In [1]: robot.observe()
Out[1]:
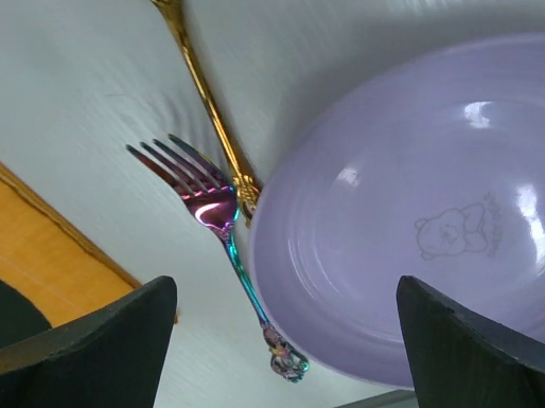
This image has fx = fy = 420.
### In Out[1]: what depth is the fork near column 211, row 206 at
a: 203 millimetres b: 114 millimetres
a

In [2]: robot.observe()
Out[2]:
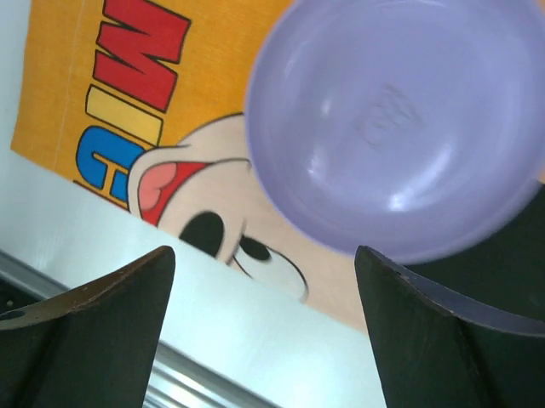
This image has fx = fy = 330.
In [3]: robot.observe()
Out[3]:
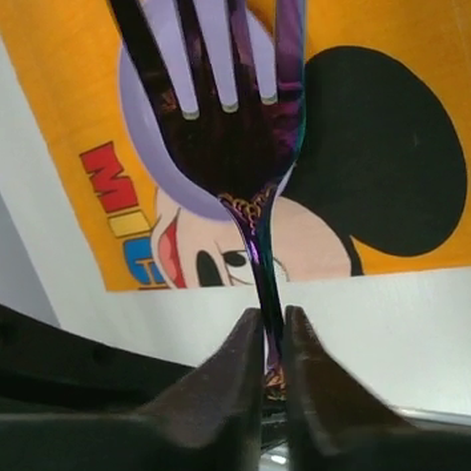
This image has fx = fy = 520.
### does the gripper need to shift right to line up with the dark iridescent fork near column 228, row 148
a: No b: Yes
a

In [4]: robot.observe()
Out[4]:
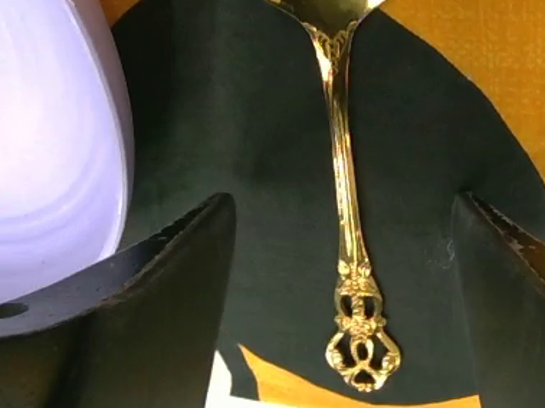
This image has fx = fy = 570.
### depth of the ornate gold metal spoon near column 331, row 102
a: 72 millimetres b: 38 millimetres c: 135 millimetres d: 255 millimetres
c

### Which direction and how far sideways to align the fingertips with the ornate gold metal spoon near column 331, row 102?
left 2 millimetres

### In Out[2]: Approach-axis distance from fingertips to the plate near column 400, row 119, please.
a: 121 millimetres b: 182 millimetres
a

